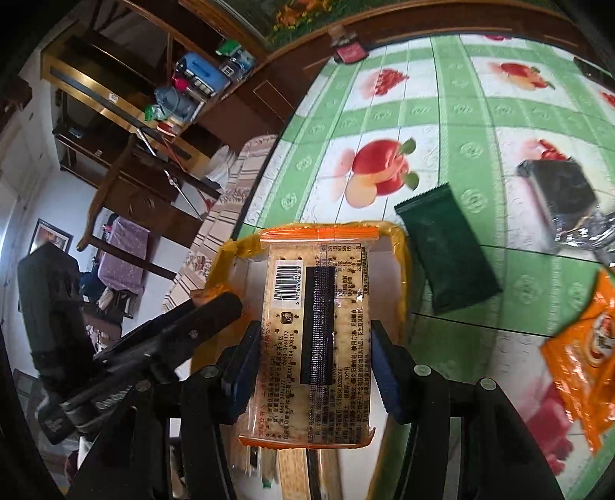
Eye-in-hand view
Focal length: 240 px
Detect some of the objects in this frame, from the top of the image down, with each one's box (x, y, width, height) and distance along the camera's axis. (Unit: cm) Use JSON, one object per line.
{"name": "wooden chair", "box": [76, 134, 135, 146], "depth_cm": 66.5}
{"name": "dark green packet", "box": [395, 184, 106, 131], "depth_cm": 14.2}
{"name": "pink cloth", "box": [98, 217, 51, 78], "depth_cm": 238.4}

